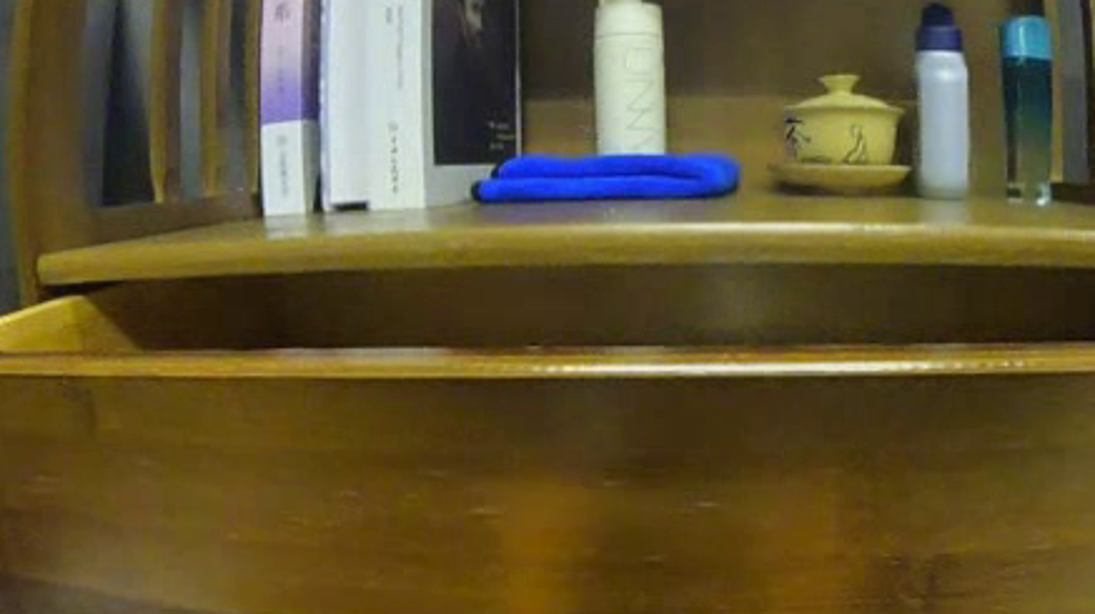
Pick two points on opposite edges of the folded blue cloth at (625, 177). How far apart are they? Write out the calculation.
True span ~ 14.0 cm
Edge pixels: (484, 179), (737, 176)
Span in pixels = sqrt((737 - 484)**2 + (179 - 176)**2) = 253 px
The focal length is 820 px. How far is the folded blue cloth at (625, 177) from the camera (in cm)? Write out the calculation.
Distance = focal length * true span / span in pixels = 820 * 14.0 / 253 = 45.4 cm
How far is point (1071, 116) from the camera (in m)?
0.493
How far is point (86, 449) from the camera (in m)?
0.132
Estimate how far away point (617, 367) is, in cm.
12.3
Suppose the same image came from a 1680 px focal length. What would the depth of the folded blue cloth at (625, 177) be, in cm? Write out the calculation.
Distance = focal length * true span / span in pixels = 1680 * 14.0 / 253 = 93.0 cm
